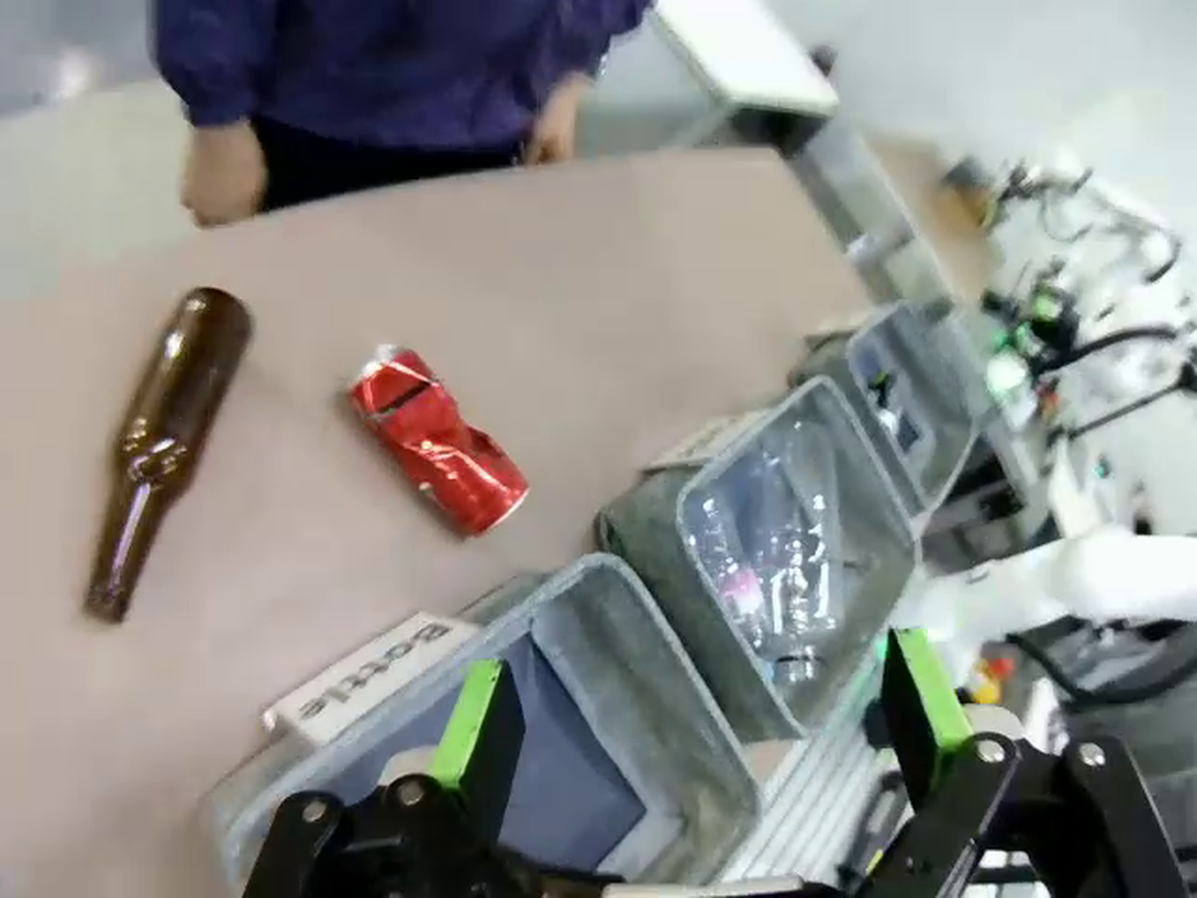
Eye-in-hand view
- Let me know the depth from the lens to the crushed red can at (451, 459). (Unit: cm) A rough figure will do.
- Maybe 41 centimeters.
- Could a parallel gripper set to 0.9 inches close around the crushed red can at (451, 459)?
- No
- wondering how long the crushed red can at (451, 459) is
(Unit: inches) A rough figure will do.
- Roughly 5 inches at its longest.
